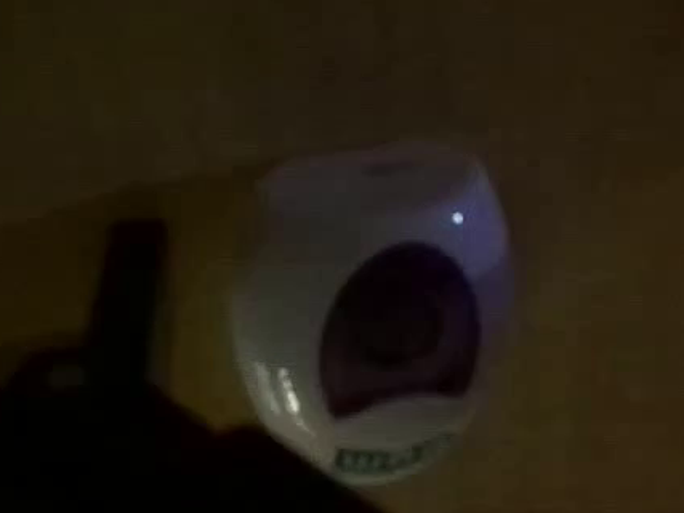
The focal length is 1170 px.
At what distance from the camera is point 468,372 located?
166mm

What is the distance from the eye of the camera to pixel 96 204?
0.163 meters

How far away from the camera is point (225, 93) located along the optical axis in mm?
160

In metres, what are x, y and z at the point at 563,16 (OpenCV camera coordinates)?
(0.032, -0.035, 0.170)

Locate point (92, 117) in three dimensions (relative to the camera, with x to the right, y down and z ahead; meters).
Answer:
(-0.034, -0.019, 0.157)

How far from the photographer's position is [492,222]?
169 millimetres

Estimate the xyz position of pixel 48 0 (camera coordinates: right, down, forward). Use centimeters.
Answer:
(-3.8, -3.3, 14.7)

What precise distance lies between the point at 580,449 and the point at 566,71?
0.072 meters

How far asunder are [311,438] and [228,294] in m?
0.024

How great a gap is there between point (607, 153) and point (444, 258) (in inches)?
1.53

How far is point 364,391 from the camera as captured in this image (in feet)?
0.524

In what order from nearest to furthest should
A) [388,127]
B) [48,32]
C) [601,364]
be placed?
[48,32] → [388,127] → [601,364]

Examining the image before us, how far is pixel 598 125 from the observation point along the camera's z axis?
0.592 feet

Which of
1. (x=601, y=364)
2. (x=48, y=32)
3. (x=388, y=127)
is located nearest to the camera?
(x=48, y=32)

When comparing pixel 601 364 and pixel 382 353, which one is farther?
pixel 601 364

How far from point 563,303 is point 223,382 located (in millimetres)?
57

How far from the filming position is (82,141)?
15.8cm

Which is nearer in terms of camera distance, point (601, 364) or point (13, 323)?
point (13, 323)

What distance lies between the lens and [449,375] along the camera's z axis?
0.164 metres

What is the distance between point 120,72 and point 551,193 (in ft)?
0.230

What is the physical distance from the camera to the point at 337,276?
15.5cm

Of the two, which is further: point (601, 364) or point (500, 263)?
point (601, 364)
